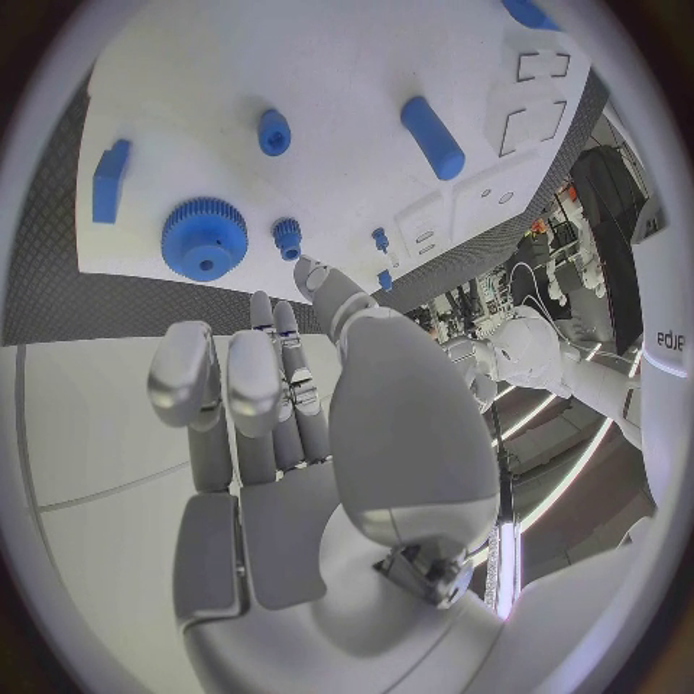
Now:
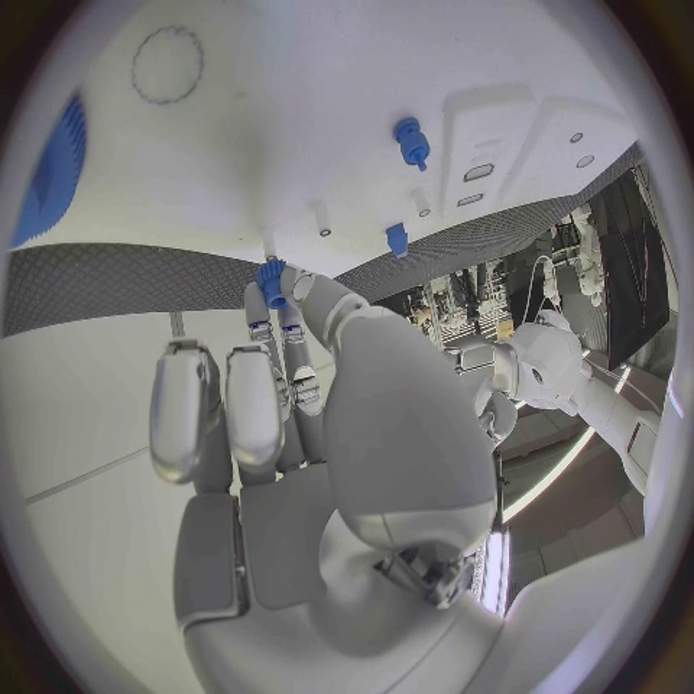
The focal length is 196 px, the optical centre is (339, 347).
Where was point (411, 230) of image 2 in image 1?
[392, 274]
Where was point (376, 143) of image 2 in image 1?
[362, 241]
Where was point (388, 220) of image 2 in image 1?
[376, 267]
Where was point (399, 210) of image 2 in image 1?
[382, 263]
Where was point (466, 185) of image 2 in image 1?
[419, 244]
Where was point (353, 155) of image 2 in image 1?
[351, 248]
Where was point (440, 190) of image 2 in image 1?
[404, 248]
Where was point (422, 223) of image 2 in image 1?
[398, 269]
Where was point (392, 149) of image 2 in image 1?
[370, 240]
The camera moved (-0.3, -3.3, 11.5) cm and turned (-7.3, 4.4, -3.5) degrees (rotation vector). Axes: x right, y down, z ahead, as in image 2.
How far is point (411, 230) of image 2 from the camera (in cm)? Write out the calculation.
In image 1: (392, 274)
Lens distortion: too large to triangulate
Depth by eye ≈ 20.3 cm
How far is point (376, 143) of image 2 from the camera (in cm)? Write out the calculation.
In image 1: (362, 241)
Lens distortion: too large to triangulate
Depth by eye ≈ 8.4 cm
